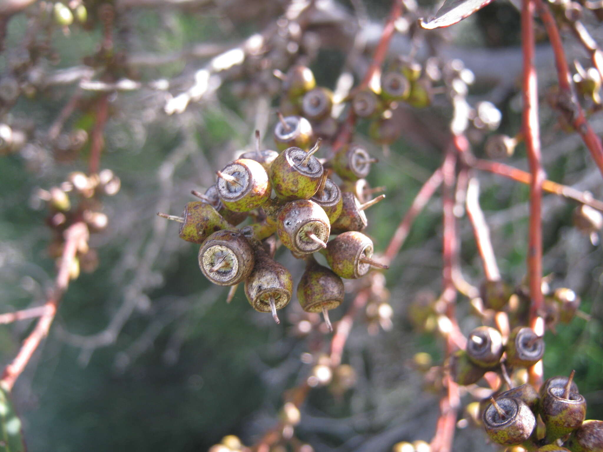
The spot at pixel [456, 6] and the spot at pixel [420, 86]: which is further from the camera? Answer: The spot at pixel [420, 86].
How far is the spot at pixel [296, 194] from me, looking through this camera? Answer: Around 9.4 centimeters.
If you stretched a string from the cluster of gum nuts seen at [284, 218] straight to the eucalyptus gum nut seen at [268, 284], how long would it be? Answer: Around 1.0 centimeters.
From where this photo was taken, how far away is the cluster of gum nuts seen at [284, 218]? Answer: Around 9.3 centimeters.
